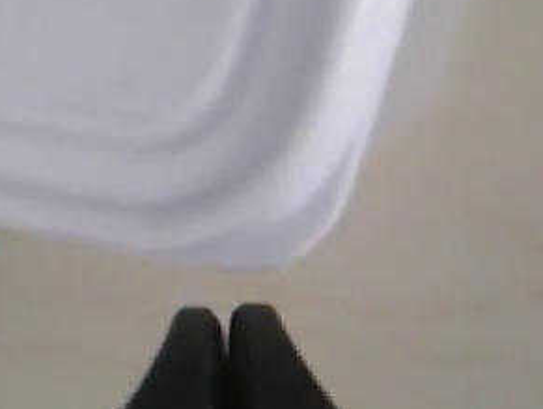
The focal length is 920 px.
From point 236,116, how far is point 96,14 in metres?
0.039

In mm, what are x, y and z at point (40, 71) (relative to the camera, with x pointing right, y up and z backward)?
(-49, 28, -192)

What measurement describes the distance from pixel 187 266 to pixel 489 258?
0.194 ft

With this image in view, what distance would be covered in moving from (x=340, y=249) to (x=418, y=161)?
22 millimetres

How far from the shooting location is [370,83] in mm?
162

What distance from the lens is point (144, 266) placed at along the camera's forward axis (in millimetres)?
188

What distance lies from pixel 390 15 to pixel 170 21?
0.044 m

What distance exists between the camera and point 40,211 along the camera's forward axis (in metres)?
0.194

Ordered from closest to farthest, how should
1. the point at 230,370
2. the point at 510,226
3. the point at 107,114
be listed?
the point at 230,370 → the point at 510,226 → the point at 107,114

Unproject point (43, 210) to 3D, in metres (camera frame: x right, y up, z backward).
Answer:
(-0.048, -0.001, -0.193)

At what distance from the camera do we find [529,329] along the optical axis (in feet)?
0.513

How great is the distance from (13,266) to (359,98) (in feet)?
0.292

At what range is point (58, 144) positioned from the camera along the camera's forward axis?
0.625 feet

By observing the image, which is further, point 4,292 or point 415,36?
point 4,292

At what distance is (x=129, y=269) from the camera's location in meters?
0.189

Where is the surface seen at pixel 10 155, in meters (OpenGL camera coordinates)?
(-0.056, 0.010, -0.196)

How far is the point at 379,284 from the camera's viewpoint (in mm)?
167

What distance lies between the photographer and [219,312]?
182 mm

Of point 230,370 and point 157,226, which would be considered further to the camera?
point 157,226

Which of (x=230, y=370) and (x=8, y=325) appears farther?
(x=8, y=325)

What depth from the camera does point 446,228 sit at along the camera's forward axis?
160 millimetres

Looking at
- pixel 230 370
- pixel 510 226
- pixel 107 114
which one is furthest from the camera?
pixel 107 114

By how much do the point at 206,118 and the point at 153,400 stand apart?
90 mm
